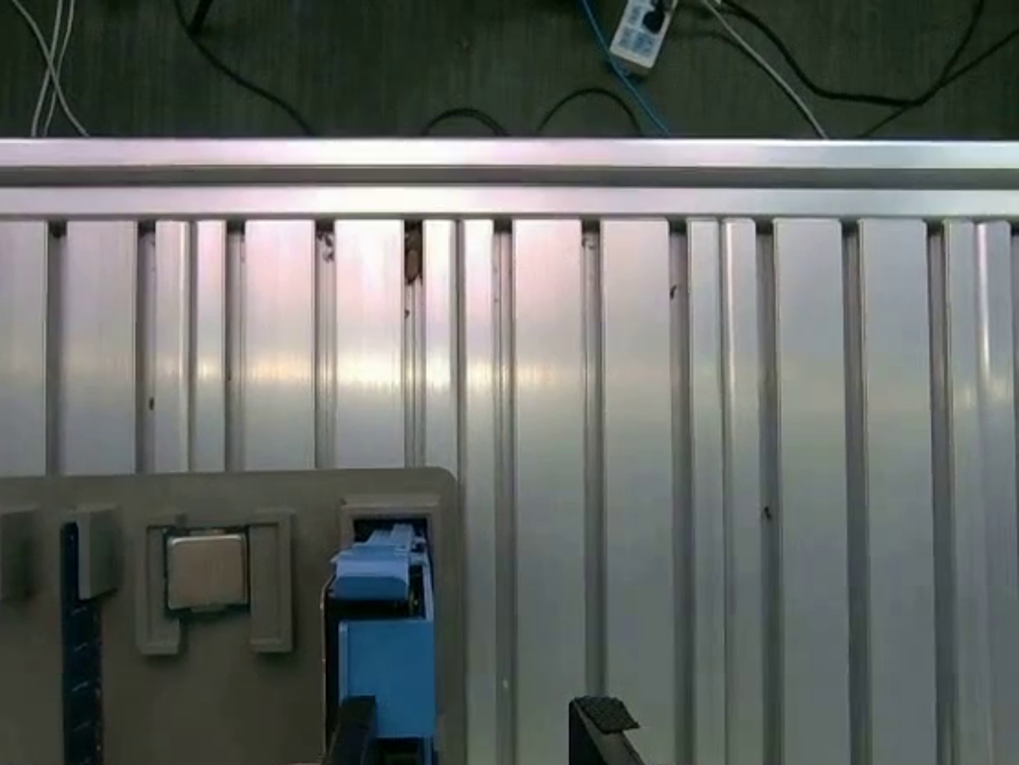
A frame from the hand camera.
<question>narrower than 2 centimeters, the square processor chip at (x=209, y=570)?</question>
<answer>No.</answer>
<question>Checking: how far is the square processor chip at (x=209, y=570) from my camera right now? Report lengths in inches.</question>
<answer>11.9 inches.</answer>
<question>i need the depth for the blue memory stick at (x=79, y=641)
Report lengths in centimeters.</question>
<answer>29.4 centimeters.</answer>
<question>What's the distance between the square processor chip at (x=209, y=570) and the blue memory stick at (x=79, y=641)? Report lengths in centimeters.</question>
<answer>5.9 centimeters.</answer>
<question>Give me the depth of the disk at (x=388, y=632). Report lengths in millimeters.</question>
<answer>162 millimeters.</answer>
